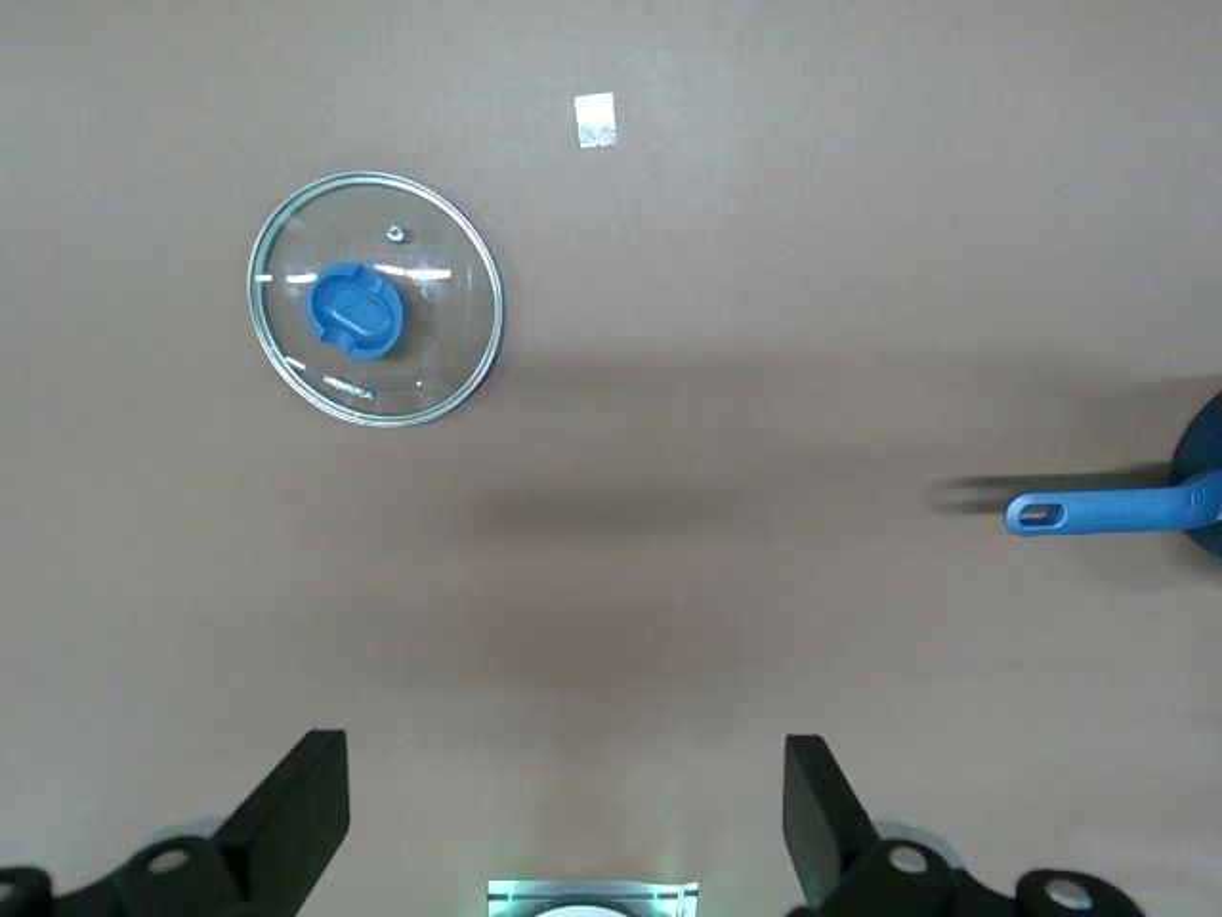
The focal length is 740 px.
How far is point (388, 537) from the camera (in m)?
0.563
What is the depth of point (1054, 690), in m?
0.617
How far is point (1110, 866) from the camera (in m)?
0.679
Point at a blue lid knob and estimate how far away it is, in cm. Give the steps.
Pixel: (354, 306)
Edges: (311, 286), (399, 336)
Size in pixels = √((399 − 311)² + (336 − 286)²) = 101 px
Real size ≈ 6.2 cm
Distance from the camera = focal length × real size / size in pixels = 740 × 6.2 / 101 = 45.4 cm
